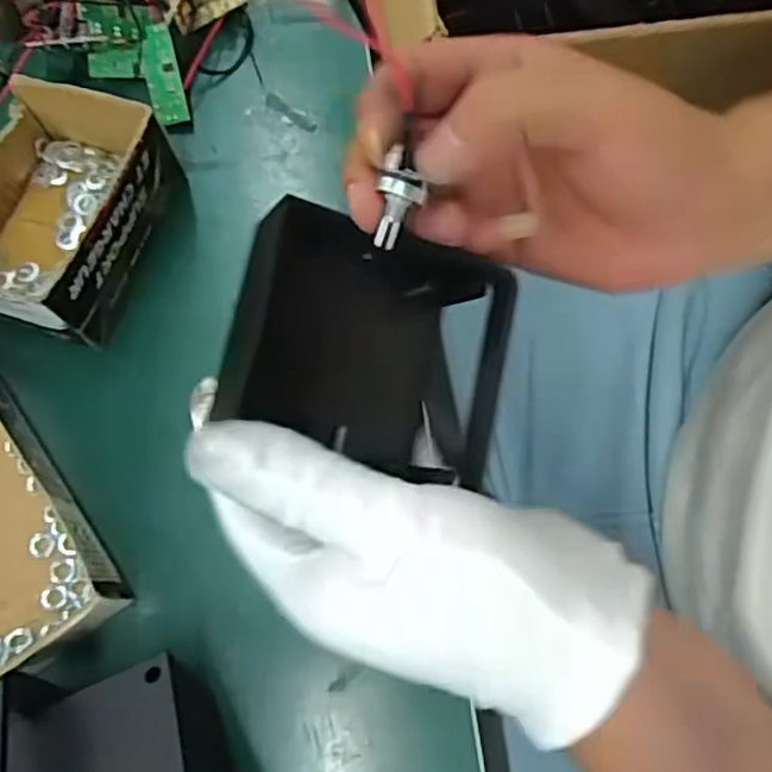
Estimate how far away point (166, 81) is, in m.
0.370
